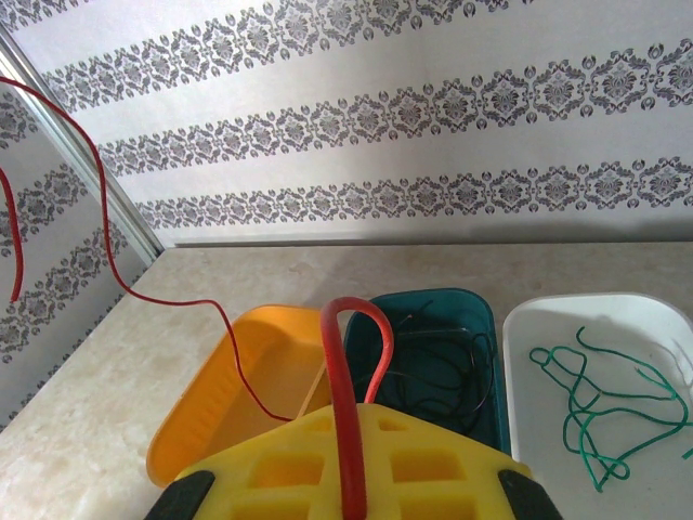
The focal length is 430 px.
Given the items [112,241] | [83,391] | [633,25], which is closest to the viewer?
[633,25]

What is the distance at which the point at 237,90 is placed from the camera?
625 millimetres

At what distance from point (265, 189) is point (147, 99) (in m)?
0.23

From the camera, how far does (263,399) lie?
1.765ft

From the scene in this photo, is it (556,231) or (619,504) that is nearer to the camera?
(619,504)

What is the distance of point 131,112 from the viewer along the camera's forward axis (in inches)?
28.18

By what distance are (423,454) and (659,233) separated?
2.093 ft

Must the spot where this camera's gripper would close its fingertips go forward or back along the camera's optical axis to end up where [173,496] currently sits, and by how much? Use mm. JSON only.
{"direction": "back", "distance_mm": 36}

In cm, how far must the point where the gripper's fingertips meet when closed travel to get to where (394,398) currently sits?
41.1

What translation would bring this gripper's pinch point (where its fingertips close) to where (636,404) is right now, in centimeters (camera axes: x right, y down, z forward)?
(27.4, 9.7, 30.6)

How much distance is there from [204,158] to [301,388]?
17.30 inches

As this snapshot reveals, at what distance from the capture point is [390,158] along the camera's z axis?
621mm

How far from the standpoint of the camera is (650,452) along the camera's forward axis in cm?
36.8

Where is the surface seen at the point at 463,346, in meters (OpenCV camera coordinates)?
(0.139, 0.097, 0.505)

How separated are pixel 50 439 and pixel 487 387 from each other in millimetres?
599

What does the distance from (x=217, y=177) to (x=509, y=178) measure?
48.7cm

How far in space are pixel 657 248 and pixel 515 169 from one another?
7.92 inches

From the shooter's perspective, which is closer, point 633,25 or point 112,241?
point 633,25

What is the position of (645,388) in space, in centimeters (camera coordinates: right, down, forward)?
(28.8, 11.9, 40.6)

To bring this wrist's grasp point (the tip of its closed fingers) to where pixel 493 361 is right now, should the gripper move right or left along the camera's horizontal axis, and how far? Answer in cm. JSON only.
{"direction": "right", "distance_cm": 14.1}

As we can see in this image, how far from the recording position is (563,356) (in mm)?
456

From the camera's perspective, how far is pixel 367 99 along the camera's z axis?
1.872ft

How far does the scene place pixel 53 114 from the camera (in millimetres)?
748

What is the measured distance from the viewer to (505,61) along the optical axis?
19.11 inches

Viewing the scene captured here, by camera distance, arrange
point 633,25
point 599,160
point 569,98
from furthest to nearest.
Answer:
point 599,160, point 569,98, point 633,25

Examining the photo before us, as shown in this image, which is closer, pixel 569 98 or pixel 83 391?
pixel 569 98

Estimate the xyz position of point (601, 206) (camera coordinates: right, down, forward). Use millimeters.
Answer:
(340, -78, 564)
